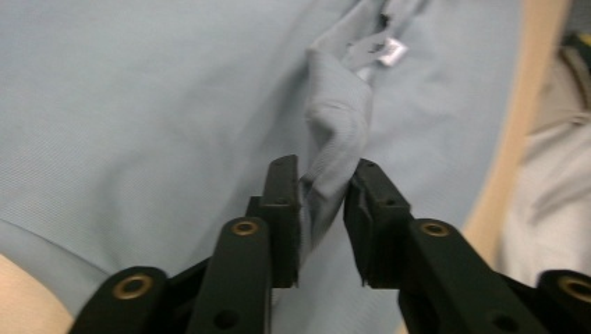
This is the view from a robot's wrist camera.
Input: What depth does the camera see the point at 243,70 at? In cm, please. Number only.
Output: 15.9
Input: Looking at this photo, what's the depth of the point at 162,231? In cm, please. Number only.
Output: 12.8
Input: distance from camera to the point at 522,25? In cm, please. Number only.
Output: 20.6
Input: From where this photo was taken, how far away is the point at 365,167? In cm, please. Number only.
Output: 10.0
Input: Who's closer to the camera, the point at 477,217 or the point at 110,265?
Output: point at 110,265
